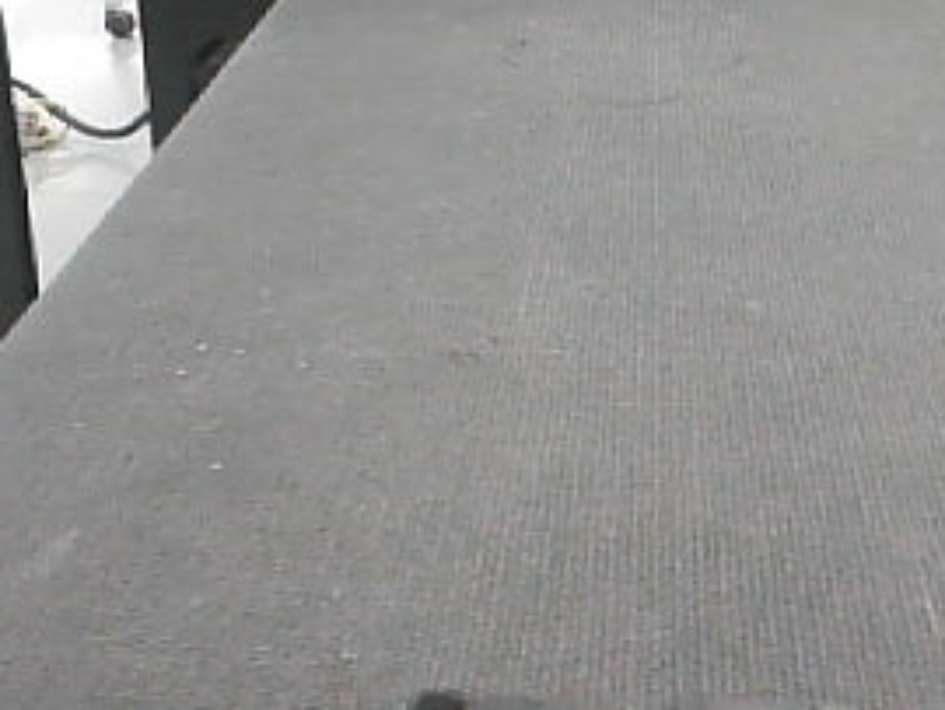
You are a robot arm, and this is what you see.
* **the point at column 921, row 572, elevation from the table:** 0.0 centimeters.
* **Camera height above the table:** 20.4 centimeters.
